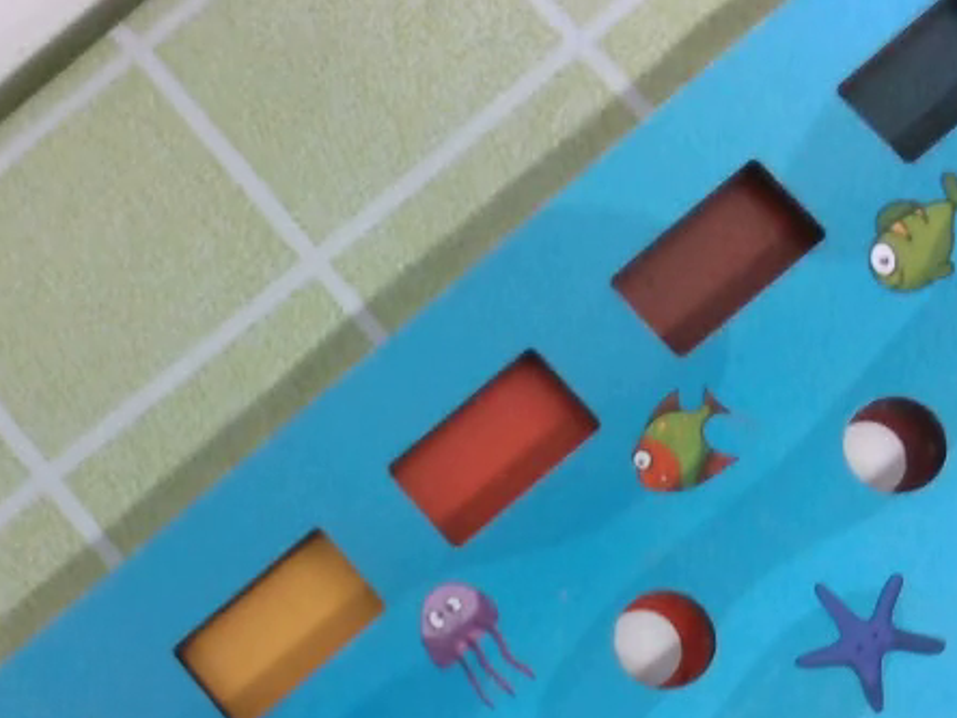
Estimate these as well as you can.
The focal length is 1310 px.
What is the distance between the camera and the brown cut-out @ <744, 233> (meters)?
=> 0.172 meters
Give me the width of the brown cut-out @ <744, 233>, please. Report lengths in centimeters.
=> 1.4 centimeters
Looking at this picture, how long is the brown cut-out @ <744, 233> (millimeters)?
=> 25 millimeters
